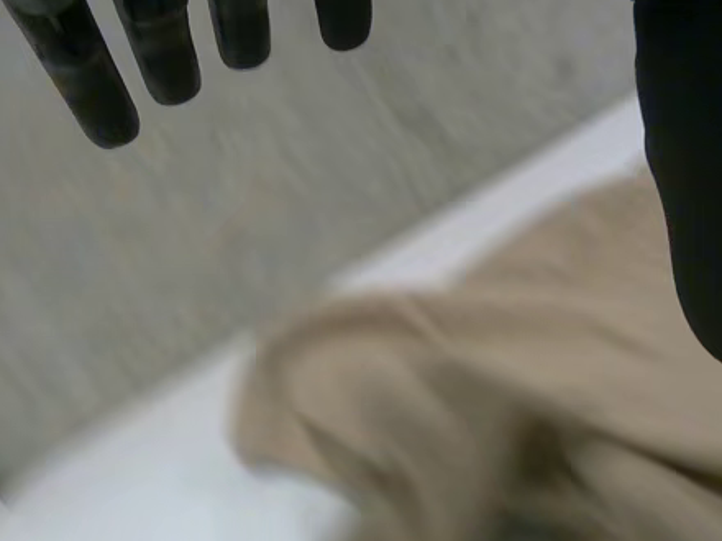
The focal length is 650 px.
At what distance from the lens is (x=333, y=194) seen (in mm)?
705

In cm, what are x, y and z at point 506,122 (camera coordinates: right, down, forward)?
(16.4, -16.8, 73.3)

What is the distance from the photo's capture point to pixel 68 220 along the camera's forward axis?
649mm

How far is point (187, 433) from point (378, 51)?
0.43 meters

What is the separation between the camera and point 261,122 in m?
0.67

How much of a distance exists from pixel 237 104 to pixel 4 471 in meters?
0.47

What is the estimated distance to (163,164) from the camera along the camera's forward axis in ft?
2.16

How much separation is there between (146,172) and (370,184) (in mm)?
234

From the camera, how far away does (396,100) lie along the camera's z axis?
699 mm

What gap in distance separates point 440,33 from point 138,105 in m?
0.32

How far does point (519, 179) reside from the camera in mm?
718

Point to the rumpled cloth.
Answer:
(575, 428)

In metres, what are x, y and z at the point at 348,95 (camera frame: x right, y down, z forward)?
(-0.013, -0.185, 0.686)

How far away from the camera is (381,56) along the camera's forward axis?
68.5 cm

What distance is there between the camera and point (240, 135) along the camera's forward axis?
669mm
